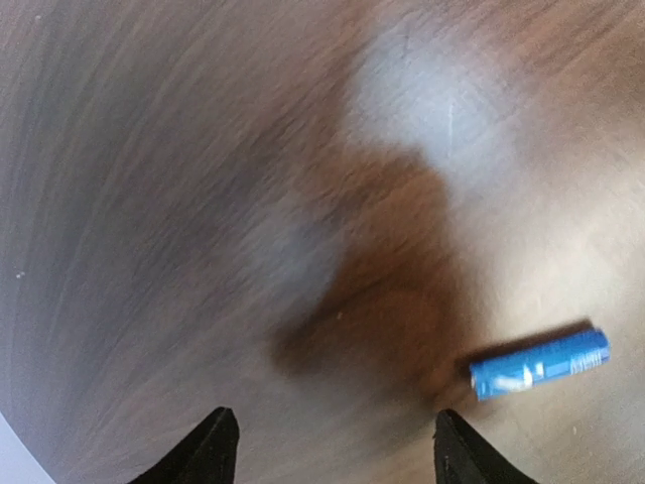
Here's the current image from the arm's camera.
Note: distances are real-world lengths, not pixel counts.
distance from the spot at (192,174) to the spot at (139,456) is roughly 164 mm
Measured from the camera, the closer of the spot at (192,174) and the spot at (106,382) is the spot at (192,174).
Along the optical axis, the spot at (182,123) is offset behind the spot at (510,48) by 26 mm.
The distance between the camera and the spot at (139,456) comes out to 149 mm.
